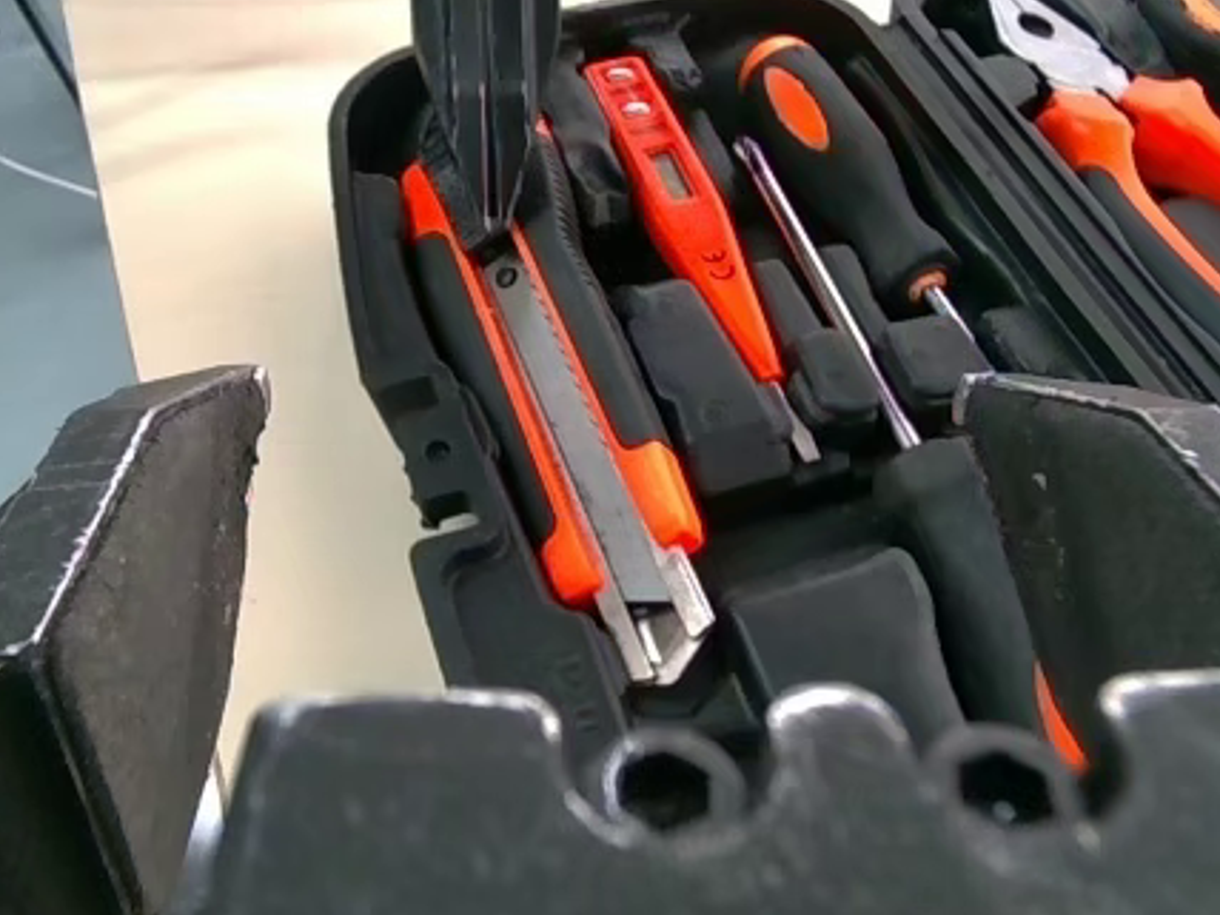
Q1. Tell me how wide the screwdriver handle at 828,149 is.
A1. Around 0.023 metres across.

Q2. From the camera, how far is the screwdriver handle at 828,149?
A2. Maybe 0.262 metres.

